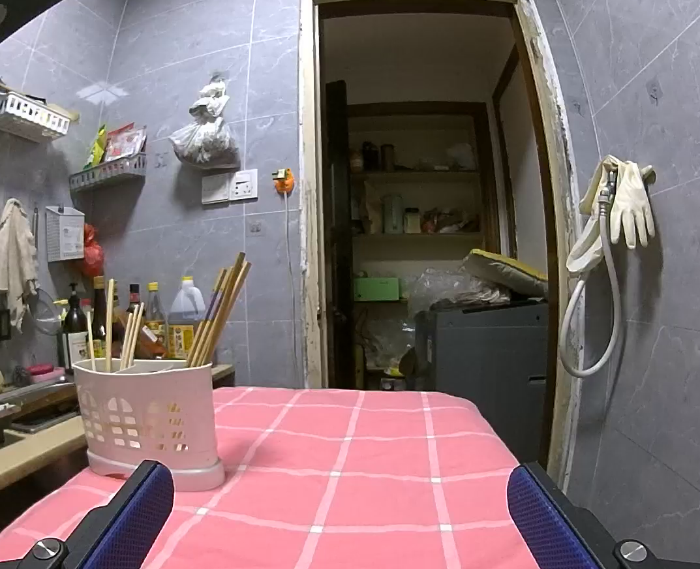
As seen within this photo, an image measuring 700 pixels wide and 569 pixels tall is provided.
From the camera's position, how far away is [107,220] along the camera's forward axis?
1.153 meters

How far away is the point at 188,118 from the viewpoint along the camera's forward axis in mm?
1128

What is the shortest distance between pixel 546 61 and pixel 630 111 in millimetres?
366

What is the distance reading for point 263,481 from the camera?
377mm

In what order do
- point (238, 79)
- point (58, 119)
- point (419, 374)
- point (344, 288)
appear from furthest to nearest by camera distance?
point (344, 288)
point (419, 374)
point (238, 79)
point (58, 119)

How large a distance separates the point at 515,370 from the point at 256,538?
1292 mm

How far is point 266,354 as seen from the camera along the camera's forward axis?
1082mm

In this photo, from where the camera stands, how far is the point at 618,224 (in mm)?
729

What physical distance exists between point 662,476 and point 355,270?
1964 millimetres

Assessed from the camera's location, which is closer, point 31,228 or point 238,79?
point 31,228

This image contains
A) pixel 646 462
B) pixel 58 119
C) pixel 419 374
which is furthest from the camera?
pixel 419 374

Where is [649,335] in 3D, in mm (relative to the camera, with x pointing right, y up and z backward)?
(707, -86, -749)

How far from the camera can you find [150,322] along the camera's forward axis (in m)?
1.073

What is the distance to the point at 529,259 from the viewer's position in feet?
5.952

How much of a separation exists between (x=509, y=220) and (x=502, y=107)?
0.667 meters

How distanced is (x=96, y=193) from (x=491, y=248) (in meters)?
1.971

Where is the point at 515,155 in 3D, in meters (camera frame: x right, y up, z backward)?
(0.862, 0.702, -1.917)

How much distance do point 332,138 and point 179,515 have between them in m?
1.870

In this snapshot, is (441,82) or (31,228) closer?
(31,228)

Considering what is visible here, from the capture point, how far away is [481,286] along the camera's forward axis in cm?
149.7

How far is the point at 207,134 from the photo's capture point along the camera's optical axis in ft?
3.364

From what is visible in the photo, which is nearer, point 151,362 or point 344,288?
point 151,362

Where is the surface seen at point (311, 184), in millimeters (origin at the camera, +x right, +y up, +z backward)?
(-104, 279, -1094)
